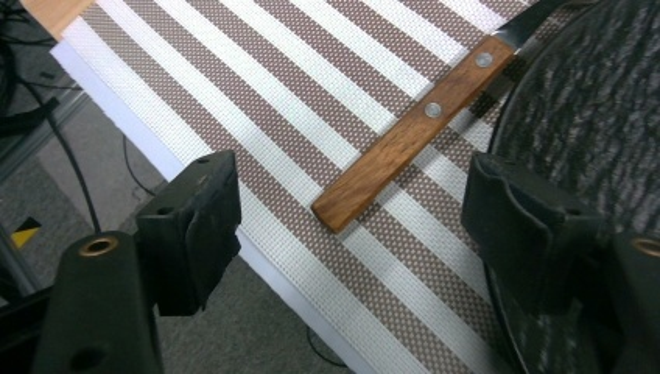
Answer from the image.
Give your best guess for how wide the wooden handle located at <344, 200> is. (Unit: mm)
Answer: Probably around 13 mm.
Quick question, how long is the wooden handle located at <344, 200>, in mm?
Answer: Roughly 98 mm.
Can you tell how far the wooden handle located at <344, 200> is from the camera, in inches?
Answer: 5.2 in.
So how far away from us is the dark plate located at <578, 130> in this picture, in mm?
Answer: Approximately 124 mm.
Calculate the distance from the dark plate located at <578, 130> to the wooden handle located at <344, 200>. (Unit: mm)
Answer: The distance is about 91 mm.
